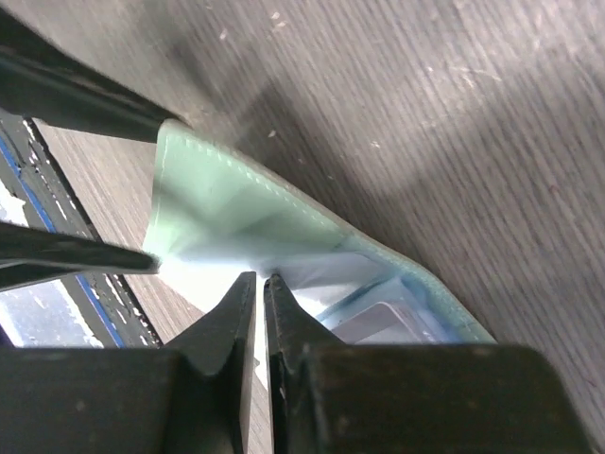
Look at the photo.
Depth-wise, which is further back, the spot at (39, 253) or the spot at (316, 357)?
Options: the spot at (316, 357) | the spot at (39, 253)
the spot at (39, 253)

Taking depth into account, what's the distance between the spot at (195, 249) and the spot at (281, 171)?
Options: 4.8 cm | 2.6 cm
4.8 cm

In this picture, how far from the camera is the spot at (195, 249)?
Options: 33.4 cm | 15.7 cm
15.7 cm

